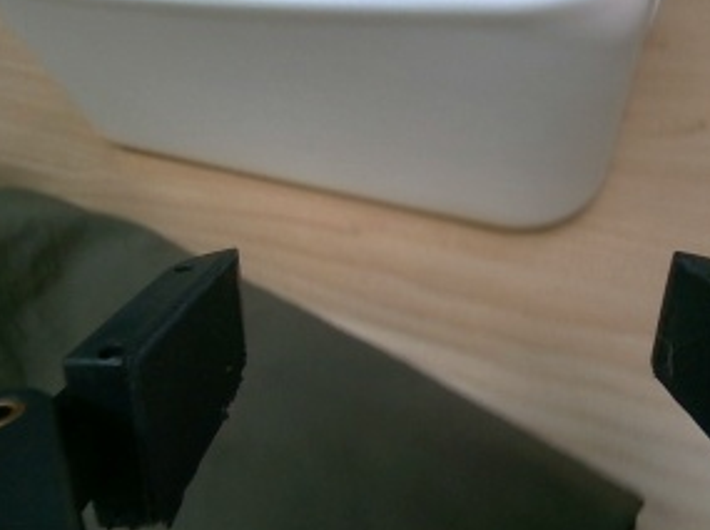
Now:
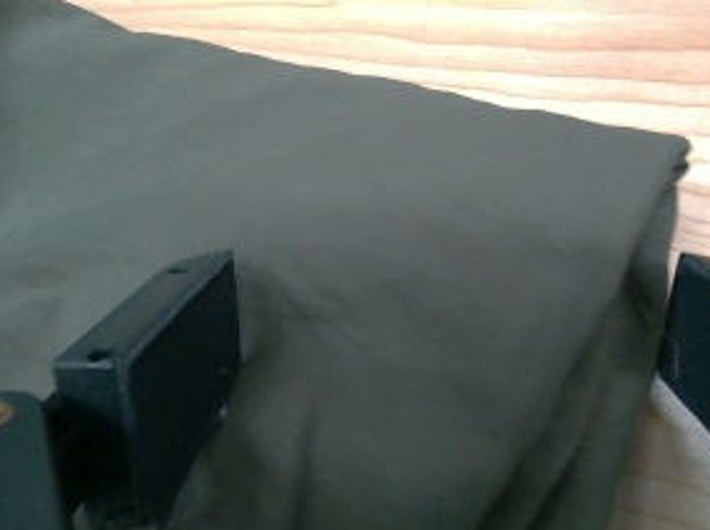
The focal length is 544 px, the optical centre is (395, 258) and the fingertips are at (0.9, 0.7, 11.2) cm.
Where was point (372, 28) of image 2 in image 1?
[389, 266]
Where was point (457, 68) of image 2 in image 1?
[460, 326]
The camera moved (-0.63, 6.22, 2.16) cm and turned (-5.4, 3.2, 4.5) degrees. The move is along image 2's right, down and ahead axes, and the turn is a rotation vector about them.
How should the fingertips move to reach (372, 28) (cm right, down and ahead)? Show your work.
In image 1: (389, 266)
Lens distortion: small
Without the rotation = (389, 266) rotated by (5.4, -3.2, -4.5) degrees = (357, 216)
Disparity in y = 216 - 28 = 188 px
Pixels from centre = 216 - 258 = -42 px
Depth = (focal length * move down - pixels from centre * move ahead) / disparity = (544 * 6.22 - (-42) * 2.16) / 188 = (3383.68 - (-90.72)) / 188 = 3474.4 / 188 = 18.5 cm
Right of the camera = (x - centre x) * depth / focal length = (372 - 395) * 18.5 / 544 = -0.8 cm
Down from the camera = (y - centre y) * depth / focal length = (28 - 258) * 18.5 / 544 = -7.8 cm
From the fingertips = (right, down, depth) - fingertips = (-0.8, -7.8, 18.5) - (0.9, 0.7, 11.2) = (-1.7, -8.5, 7.3) cm
Between the fingers? no
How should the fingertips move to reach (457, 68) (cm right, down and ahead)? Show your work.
In image 1: (460, 326)
Lens distortion: small
Without the rotation = (460, 326) rotated by (5.4, -3.2, -4.5) degrees = (432, 270)
Disparity in y = 270 - 68 = 202 px
Pixels from centre = 270 - 258 = 12 px
Depth = (focal length * move down - pixels from centre * move ahead) / disparity = (544 * 6.22 - 12 * 2.16) / 202 = (3383.68 - 25.92) / 202 = 3357.76 / 202 = 16.6 cm
Right of the camera = (x - centre x) * depth / focal length = (457 - 395) * 16.6 / 544 = 1.9 cm
Down from the camera = (y - centre y) * depth / focal length = (68 - 258) * 16.6 / 544 = -5.8 cm
From the fingertips = (right, down, depth) - fingertips = (1.9, -5.8, 16.6) - (0.9, 0.7, 11.2) = (1.0, -6.5, 5.4) cm
Between the fingers? no
